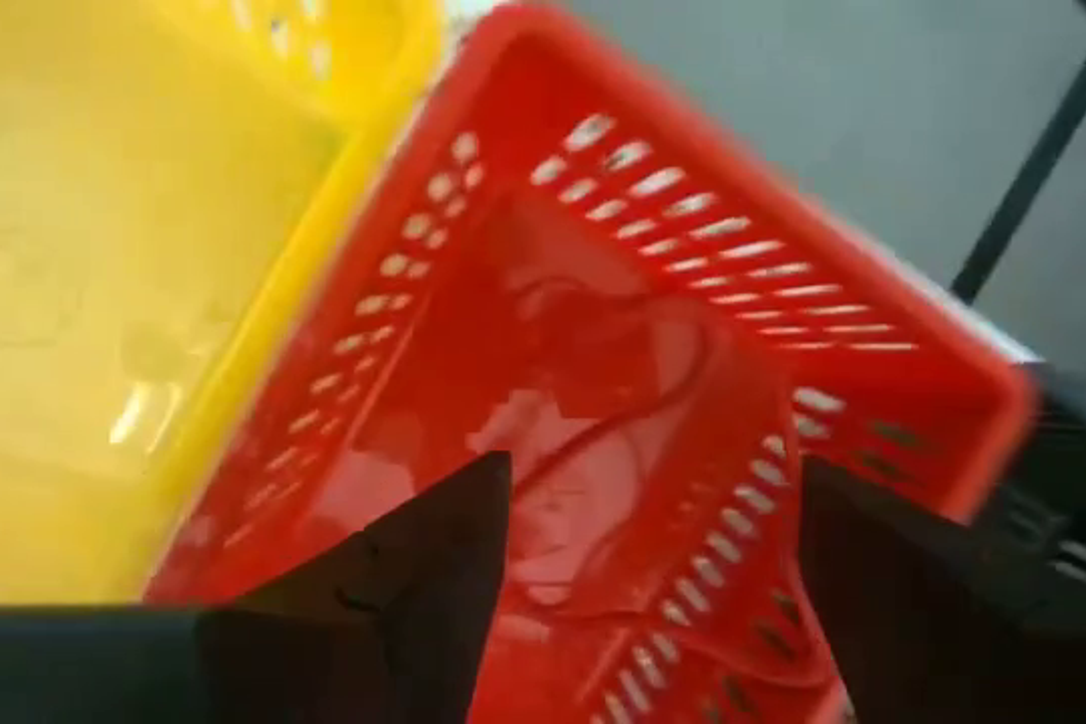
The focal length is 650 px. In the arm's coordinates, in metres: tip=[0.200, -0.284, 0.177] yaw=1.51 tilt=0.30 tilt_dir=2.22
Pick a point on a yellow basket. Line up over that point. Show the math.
Yellow basket: at (184, 123)
Spot straight below the gripper: (597, 408)
Gap right in the image: about -0.082 m
Gap up in the image: about 0.061 m
Image right, in the arm's axes = (cos(yaw), sin(yaw)) = (cos(1.51), sin(1.51)) = (0.061, 0.998)
Image up, in the arm's axes = (-sin(yaw), cos(yaw)) = (-0.998, 0.061)
Move = gap right * image right + gap up * image up = -0.082 * (0.061, 0.998) + 0.061 * (-0.998, 0.061) = (-0.066, -0.078) m
Goal = tip + move = (0.200, -0.284) + (-0.066, -0.078) = (0.134, -0.362) m
Distance to move = sqrt((-0.066)^2 + (-0.078)^2) = 0.102 m
Already lined up (within 0.02 m)? 0.102 >= 0.02, so no
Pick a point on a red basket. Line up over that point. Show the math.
Red basket: at (598, 310)
Spot straight below the gripper: (597, 408)
Gap right in the image: about 0.001 m
Gap up in the image: about 0.023 m
Image right, in the arm's axes = (cos(yaw), sin(yaw)) = (cos(1.51), sin(1.51)) = (0.061, 0.998)
Image up, in the arm's axes = (-sin(yaw), cos(yaw)) = (-0.998, 0.061)
Move = gap right * image right + gap up * image up = 0.001 * (0.061, 0.998) + 0.023 * (-0.998, 0.061) = (-0.023, 0.002) m
Goal = tip + move = (0.200, -0.284) + (-0.023, 0.002) = (0.177, -0.282) m
Distance to move = sqrt((-0.023)^2 + 0.002^2) = 0.023 m
Already lined up (within 0.02 m)? 0.023 >= 0.02, so no
